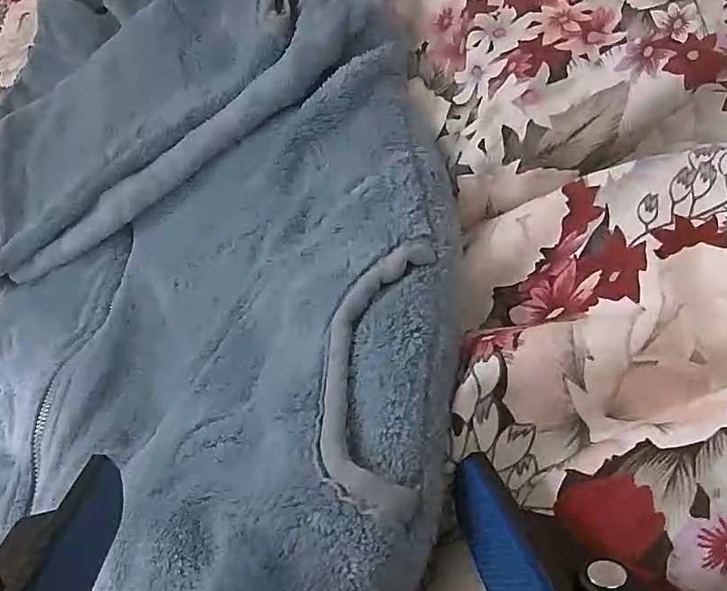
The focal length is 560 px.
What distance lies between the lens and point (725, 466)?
0.287ft

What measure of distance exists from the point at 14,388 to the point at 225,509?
25.8 centimetres

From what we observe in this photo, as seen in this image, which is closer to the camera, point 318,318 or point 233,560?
point 233,560

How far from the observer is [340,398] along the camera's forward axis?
0.129 meters

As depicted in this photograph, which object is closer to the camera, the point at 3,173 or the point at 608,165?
the point at 608,165

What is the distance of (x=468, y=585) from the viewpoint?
0.107 m

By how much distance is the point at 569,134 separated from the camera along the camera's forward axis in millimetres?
161

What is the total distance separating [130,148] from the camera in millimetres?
276

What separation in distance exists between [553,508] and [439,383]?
0.039 m

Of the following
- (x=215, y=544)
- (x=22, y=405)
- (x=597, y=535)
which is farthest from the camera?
(x=22, y=405)

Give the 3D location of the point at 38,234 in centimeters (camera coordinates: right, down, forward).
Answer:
(-21.0, -4.2, 31.5)

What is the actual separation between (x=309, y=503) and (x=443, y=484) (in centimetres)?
2.9

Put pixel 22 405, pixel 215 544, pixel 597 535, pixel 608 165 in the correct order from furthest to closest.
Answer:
pixel 22 405
pixel 608 165
pixel 215 544
pixel 597 535

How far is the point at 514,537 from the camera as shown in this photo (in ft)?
0.283

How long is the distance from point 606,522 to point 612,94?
0.124 metres

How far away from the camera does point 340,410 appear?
12.6 cm

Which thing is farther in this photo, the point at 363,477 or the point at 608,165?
the point at 608,165

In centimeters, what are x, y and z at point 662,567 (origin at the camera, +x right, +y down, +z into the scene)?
(5.9, 5.0, 8.6)

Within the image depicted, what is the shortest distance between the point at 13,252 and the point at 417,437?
33.4cm

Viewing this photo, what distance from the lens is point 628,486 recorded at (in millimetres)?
99

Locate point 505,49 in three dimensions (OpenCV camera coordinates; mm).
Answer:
(54, -89, 183)

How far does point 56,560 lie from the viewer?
0.072 meters

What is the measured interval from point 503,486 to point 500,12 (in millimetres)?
173
